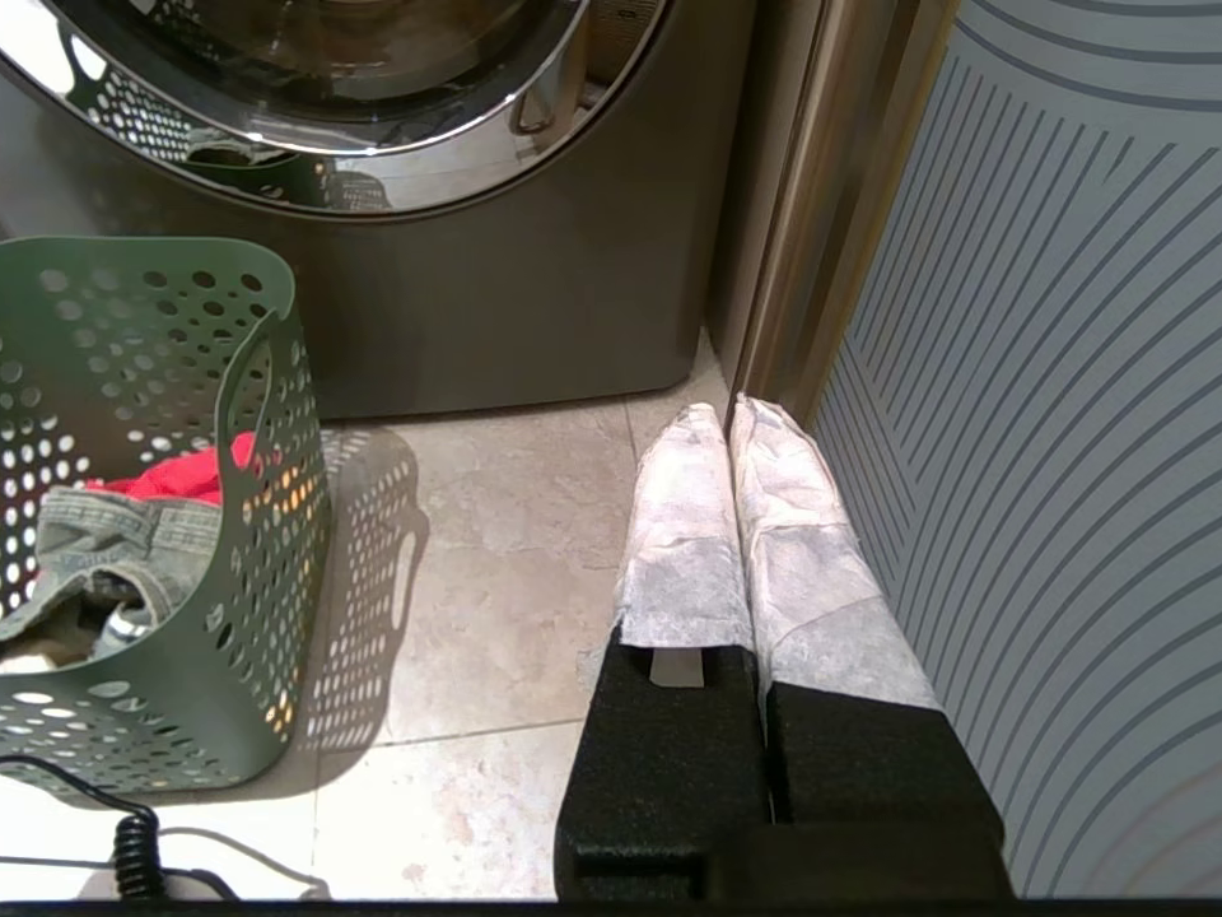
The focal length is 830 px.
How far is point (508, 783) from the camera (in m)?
0.716
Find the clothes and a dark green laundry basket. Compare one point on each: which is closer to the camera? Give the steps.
Clothes: at (115, 547), depth ≈ 63.7 cm
Dark green laundry basket: at (97, 355), depth ≈ 73.2 cm
Compare the depths: 63.7 < 73.2
Answer: clothes
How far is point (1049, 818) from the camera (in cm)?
31.9
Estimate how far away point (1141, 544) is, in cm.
26.1
